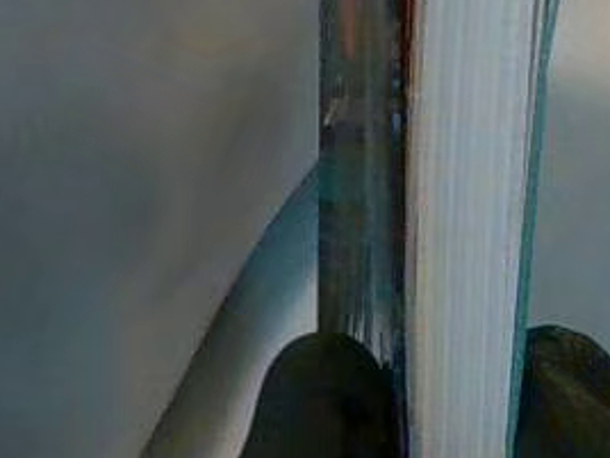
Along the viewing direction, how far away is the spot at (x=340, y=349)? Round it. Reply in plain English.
Looks like 0.08 m.
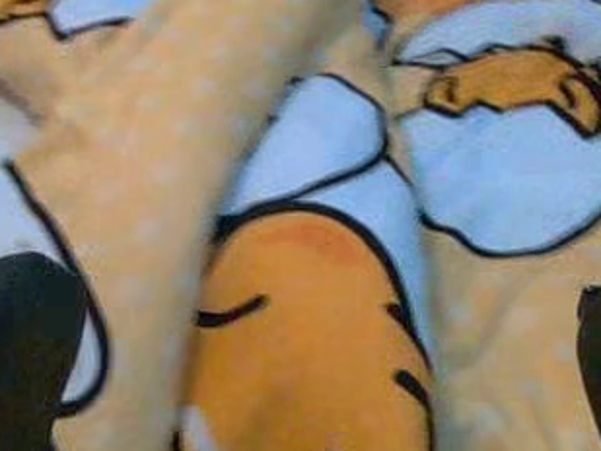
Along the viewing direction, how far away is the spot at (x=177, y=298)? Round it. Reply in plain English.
Looks like 0.30 m.
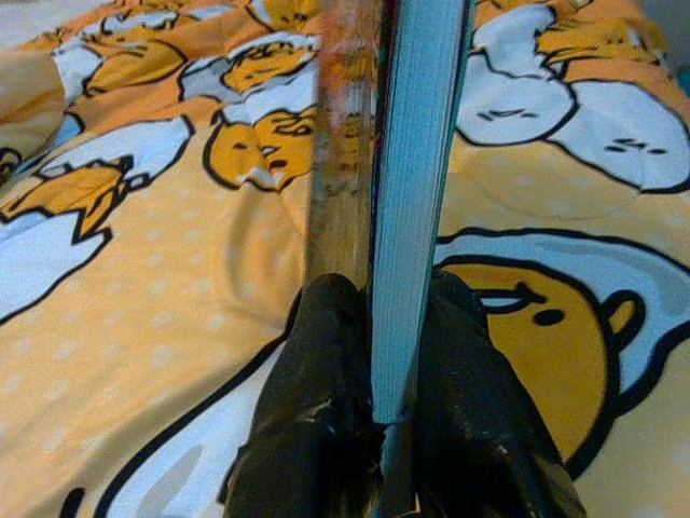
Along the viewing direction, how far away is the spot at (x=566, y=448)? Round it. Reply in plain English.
Looks like 0.15 m.
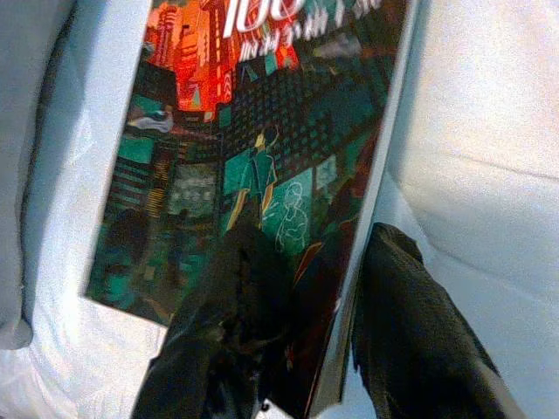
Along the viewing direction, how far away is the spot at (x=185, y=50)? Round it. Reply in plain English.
Looks like 0.16 m.
